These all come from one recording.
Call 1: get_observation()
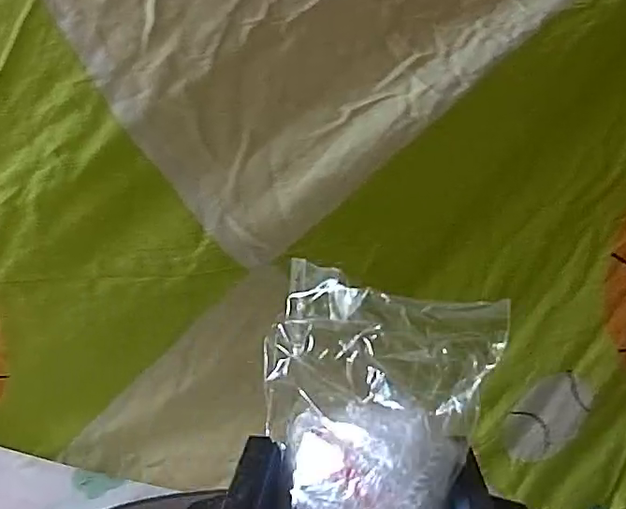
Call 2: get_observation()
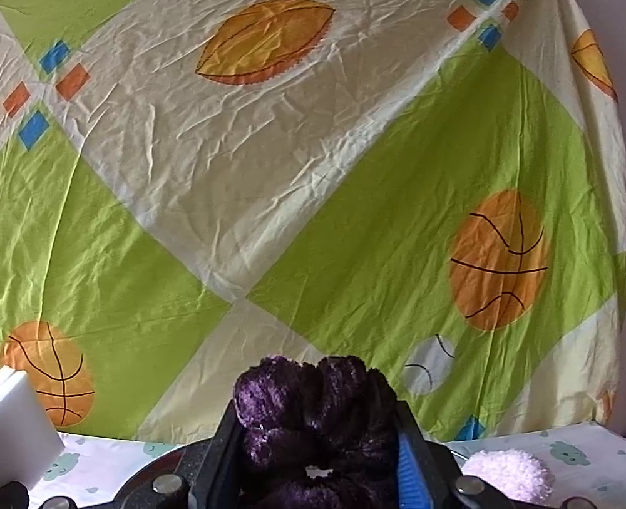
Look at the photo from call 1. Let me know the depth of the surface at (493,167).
0.352 m

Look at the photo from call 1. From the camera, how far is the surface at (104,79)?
0.335 m

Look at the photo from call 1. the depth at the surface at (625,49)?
0.334 m

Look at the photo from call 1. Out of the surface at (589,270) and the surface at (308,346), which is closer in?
the surface at (308,346)

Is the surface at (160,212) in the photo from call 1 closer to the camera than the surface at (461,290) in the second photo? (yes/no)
yes

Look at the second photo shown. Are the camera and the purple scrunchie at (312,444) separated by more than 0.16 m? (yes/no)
no

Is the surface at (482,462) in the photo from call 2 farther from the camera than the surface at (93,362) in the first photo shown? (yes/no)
no

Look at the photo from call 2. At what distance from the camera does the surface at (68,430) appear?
0.384 m

